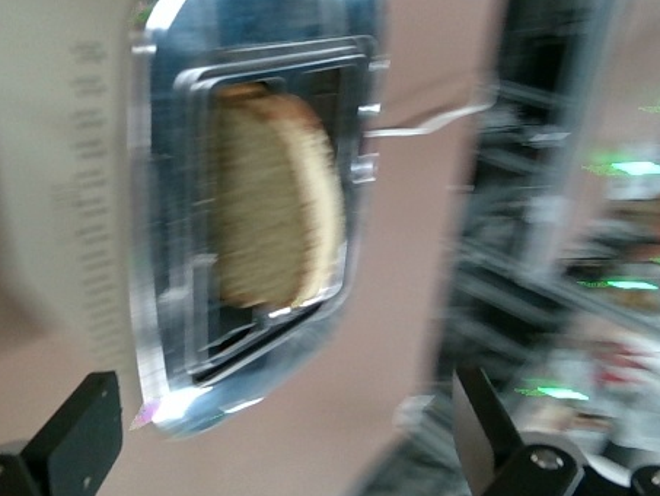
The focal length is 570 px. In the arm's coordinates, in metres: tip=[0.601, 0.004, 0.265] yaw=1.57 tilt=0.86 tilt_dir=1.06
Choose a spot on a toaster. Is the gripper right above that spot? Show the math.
Toaster: at (44, 156)
Where the gripper would land: (97, 225)
Error right in the picture ≈ 0.001 m
Error up in the picture ≈ 0.015 m
Picture right, in the arm's axes = (cos(yaw), sin(yaw)) = (cos(1.57), sin(1.57)) = (0.001, 1.000)
Picture up, in the arm's axes = (-sin(yaw), cos(yaw)) = (-1.000, 0.001)
Move = error right × picture right + error up × picture up = 0.001 × (0.001, 1.000) + 0.015 × (-1.000, 0.001) = (-0.015, 0.001) m
Goal = tip + move = (0.601, 0.004) + (-0.015, 0.001) = (0.586, 0.005) m
Distance to move = √((-0.015)² + 0.001²) = 0.015 m
Lined up (within 0.02 m)? 0.015 < 0.02, so yes
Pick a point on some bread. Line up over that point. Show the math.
Bread: at (277, 196)
Where the gripper would land: (97, 225)
Error right in the picture ≈ 0.059 m
Error up in the picture ≈ 0.008 m
Picture right, in the arm's axes = (cos(yaw), sin(yaw)) = (cos(1.57), sin(1.57)) = (0.001, 1.000)
Picture up, in the arm's axes = (-sin(yaw), cos(yaw)) = (-1.000, 0.001)
Move = error right × picture right + error up × picture up = 0.059 × (0.001, 1.000) + 0.008 × (-1.000, 0.001) = (-0.008, 0.059) m
Goal = tip + move = (0.601, 0.004) + (-0.008, 0.059) = (0.593, 0.063) m
Distance to move = √((-0.008)² + 0.059²) = 0.060 m
Lined up before the move (within 0.02 m)? 0.060 ≥ 0.02, so no
